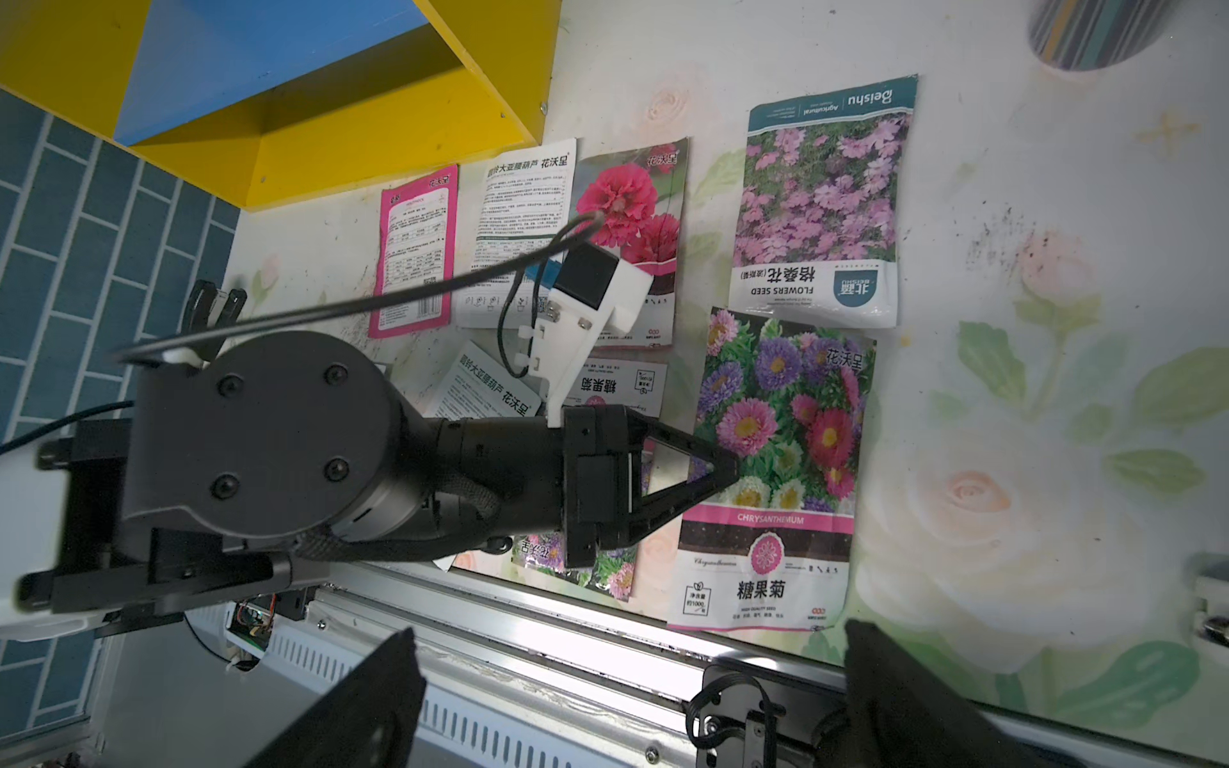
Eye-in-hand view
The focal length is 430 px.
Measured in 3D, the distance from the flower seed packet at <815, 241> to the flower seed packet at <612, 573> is 0.273 meters.
